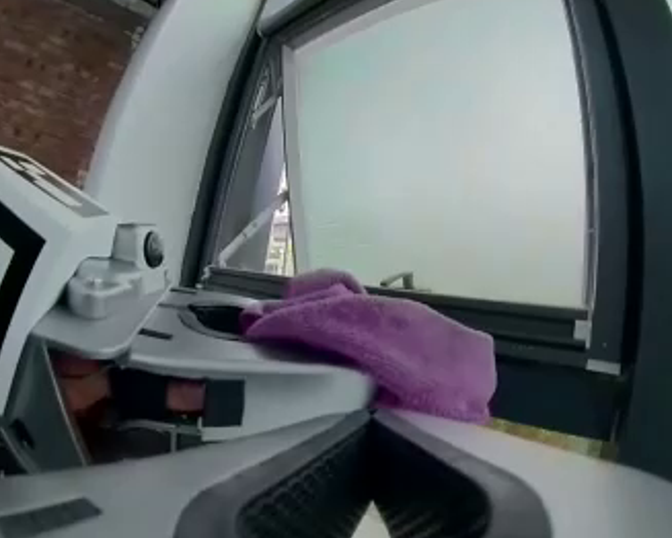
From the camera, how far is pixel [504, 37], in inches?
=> about 17.5 in
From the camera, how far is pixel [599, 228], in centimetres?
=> about 23.3 cm
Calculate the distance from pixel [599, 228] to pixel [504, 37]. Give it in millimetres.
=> about 458 mm
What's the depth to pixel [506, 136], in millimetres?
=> about 471 mm
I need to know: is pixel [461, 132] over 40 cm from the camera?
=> yes
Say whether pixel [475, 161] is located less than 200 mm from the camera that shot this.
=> no
